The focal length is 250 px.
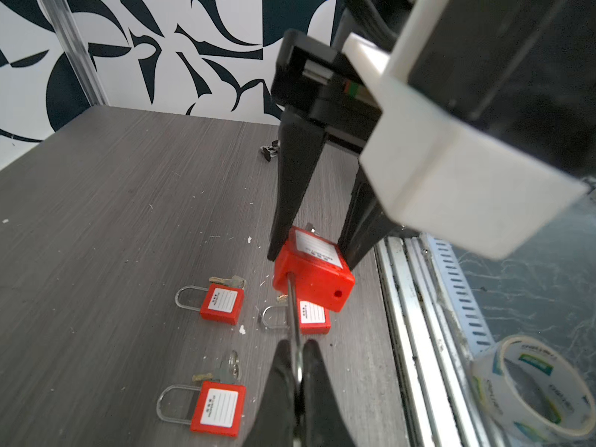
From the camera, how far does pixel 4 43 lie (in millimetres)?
482

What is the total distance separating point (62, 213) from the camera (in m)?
0.416

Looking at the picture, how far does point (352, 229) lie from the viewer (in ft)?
0.520

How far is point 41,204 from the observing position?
0.425 m

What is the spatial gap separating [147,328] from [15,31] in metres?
0.661

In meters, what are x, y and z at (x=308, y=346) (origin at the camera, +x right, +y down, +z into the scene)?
(0.004, 0.040, 0.089)

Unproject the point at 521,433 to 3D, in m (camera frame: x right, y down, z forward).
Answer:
(0.227, 0.199, 0.264)

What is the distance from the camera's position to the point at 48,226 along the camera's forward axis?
15.64 inches

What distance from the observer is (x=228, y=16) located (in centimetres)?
56.6

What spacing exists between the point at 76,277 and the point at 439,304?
1.683 feet

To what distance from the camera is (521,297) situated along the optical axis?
383mm

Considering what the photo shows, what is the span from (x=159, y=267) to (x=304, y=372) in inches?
14.06

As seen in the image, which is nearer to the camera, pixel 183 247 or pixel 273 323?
pixel 273 323

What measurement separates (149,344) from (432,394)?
335 mm

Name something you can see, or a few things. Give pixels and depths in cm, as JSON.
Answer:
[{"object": "table", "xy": [83, 232], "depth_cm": 39.6}]

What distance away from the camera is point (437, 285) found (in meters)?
0.385

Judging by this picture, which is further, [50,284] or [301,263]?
[50,284]

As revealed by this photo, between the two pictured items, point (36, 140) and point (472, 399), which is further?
point (36, 140)
